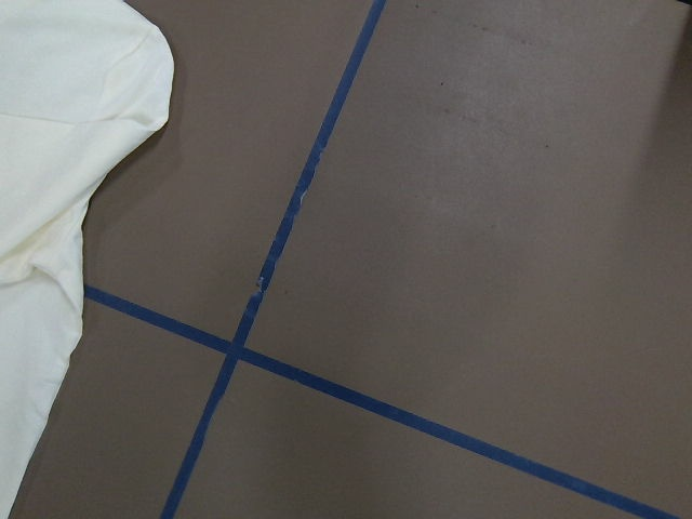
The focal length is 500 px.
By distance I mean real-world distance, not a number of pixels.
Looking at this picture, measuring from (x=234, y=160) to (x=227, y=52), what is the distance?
96 mm

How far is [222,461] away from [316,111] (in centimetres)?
28.7

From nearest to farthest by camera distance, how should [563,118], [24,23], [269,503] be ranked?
[269,503]
[563,118]
[24,23]

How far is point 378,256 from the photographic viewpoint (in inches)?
15.64

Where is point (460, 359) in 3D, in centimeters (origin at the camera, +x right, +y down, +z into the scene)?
(8.7, 7.8, 38.5)

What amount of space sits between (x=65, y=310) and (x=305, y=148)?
0.232 m

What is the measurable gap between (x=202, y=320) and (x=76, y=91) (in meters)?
0.225

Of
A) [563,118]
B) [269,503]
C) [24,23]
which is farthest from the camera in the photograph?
[24,23]

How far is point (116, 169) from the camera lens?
41.6 cm

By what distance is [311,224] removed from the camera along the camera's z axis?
0.403m

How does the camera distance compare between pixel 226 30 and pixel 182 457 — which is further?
pixel 226 30

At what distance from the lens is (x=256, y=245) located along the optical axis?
1.321 ft

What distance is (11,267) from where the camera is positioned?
399 mm

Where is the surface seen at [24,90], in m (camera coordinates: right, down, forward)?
(-0.277, -0.144, 0.427)

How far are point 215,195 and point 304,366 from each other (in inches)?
6.14

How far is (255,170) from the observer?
1.348 feet

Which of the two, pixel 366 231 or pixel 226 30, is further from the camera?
pixel 226 30

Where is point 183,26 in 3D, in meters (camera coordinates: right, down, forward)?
(-0.141, -0.199, 0.430)

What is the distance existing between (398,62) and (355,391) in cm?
27.1

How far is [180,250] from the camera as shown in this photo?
405mm

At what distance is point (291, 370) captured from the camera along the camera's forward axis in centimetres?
38.9

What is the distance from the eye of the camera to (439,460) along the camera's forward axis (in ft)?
1.235

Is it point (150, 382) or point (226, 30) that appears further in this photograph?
point (226, 30)
